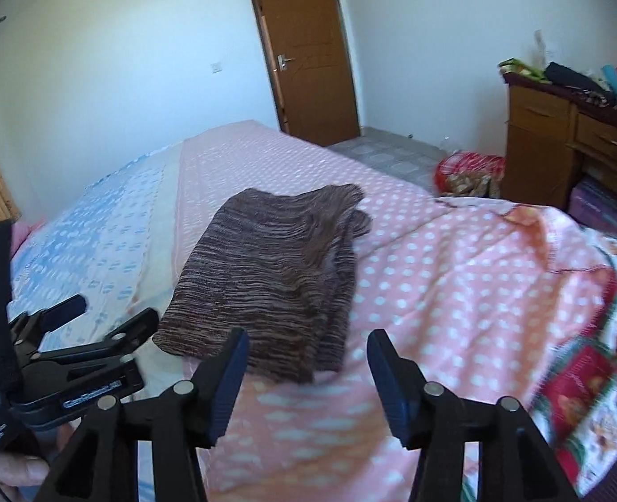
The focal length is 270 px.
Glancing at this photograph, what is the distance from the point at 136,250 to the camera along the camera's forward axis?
0.44 meters

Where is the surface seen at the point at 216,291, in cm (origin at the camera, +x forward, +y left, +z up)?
(26.4, 9.3, -4.1)

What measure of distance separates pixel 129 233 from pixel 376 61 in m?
2.60

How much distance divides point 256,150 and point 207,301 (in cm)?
61.6

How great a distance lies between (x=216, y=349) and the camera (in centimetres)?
21.8

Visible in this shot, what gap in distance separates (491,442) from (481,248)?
26.0cm

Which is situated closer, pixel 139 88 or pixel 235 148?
pixel 235 148

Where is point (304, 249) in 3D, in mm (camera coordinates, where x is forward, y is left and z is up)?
(288, 5, 2)

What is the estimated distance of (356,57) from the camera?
228.2 cm

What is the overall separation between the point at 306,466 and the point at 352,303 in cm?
14.5

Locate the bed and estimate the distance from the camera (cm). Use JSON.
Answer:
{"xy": [460, 269], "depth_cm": 24.0}

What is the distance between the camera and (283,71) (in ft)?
6.93

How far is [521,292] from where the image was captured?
211mm

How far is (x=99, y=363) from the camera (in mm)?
101

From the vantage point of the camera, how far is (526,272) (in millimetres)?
221

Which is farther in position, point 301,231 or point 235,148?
point 235,148

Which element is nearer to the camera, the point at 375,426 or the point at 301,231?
the point at 375,426

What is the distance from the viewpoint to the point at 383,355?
0.09 metres
